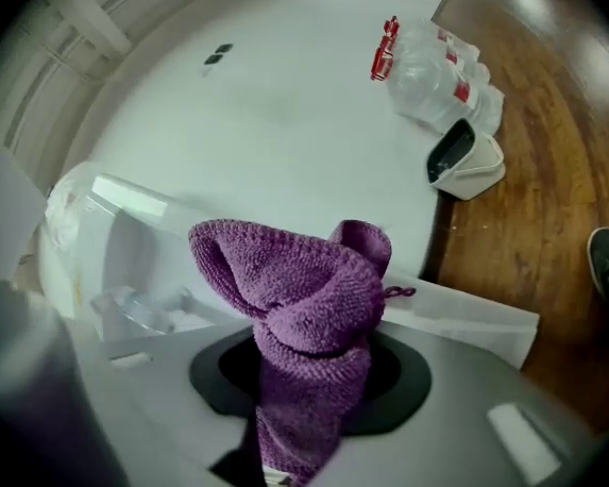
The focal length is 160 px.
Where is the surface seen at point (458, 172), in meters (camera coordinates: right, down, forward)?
(0.448, -0.203, 0.326)

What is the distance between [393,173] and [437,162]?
0.21 meters

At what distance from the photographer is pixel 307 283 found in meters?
0.07

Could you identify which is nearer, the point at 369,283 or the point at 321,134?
the point at 369,283

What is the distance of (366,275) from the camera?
0.06m

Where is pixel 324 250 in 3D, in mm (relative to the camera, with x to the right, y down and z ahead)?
(8, 3, 64)

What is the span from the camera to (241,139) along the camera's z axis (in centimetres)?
47.9

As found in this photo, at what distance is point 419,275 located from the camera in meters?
0.49

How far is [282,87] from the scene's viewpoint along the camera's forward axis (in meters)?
0.47

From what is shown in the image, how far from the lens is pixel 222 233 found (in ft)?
0.23

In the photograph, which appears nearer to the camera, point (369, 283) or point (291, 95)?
point (369, 283)

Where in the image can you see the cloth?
[306, 309]

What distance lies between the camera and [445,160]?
1.392 feet

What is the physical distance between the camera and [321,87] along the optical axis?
18.48 inches

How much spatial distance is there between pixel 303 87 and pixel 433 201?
670 millimetres

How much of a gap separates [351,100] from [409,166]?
338mm
